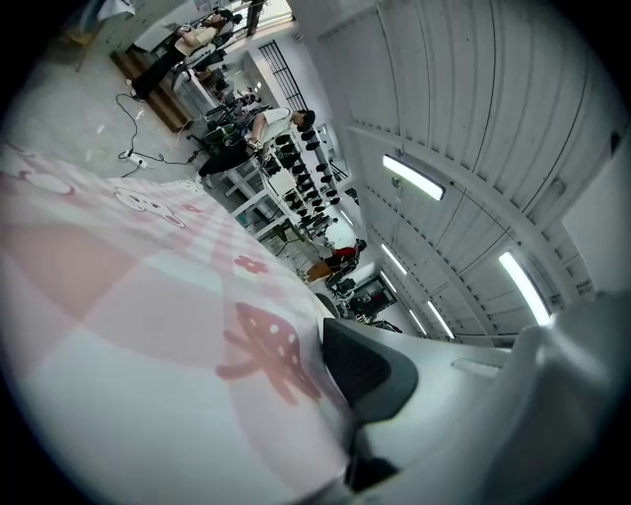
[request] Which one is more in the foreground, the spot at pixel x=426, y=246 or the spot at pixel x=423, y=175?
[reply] The spot at pixel x=423, y=175
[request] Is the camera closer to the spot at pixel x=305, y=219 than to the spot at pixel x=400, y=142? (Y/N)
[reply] N
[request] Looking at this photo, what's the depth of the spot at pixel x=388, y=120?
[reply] Around 1.80 m
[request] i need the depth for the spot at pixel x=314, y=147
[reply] Around 2.33 m
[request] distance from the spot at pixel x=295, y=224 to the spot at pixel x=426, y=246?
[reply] Around 2.79 m
